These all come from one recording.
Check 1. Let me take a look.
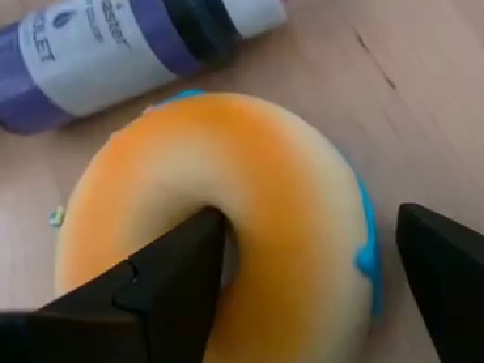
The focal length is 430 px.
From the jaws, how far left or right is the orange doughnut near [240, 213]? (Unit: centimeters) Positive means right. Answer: -1.9
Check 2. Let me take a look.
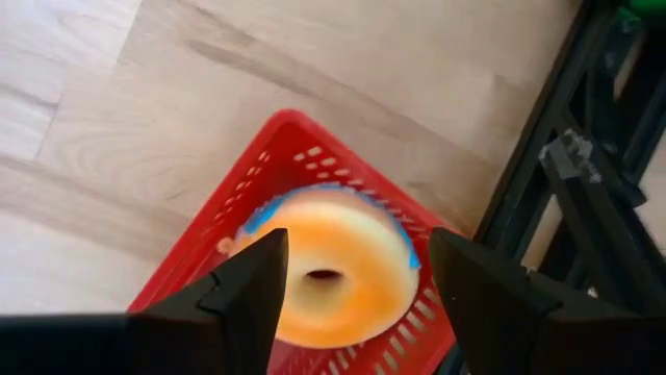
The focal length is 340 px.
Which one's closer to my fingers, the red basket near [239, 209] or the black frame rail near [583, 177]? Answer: red basket
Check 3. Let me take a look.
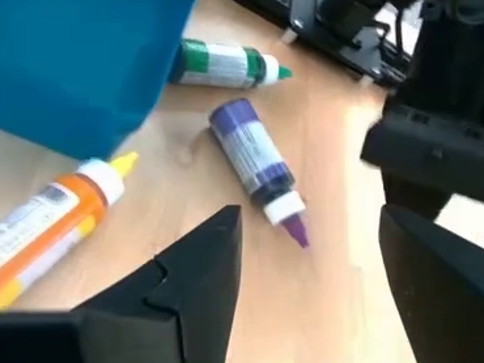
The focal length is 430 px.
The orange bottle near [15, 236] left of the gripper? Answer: yes
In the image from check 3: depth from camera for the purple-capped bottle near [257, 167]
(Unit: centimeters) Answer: 30.8
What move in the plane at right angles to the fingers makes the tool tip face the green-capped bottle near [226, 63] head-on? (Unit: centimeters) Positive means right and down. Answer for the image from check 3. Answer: [-5.1, -0.3]
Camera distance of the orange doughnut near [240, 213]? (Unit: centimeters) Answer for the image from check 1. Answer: 9.2
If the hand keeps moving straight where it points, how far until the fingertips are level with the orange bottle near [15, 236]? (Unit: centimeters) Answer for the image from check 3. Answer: 7.1
